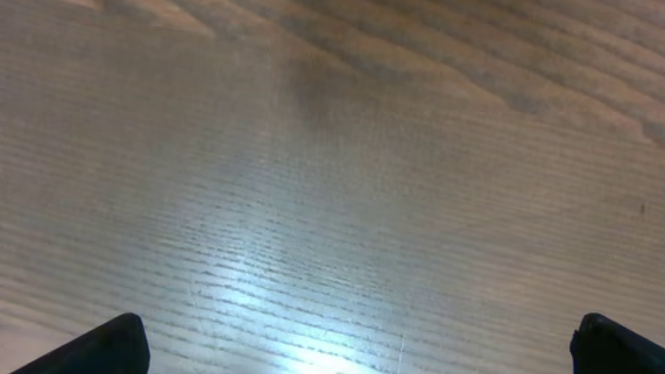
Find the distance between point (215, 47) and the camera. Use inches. about 9.4 inches
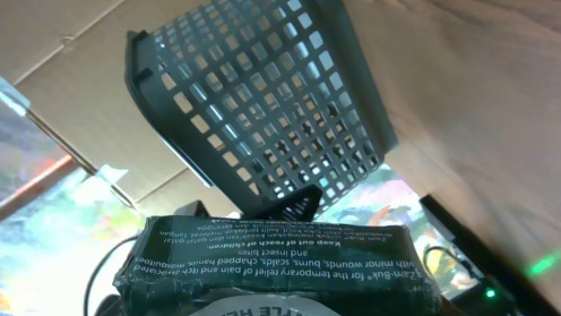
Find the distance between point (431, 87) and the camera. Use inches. about 15.0 inches
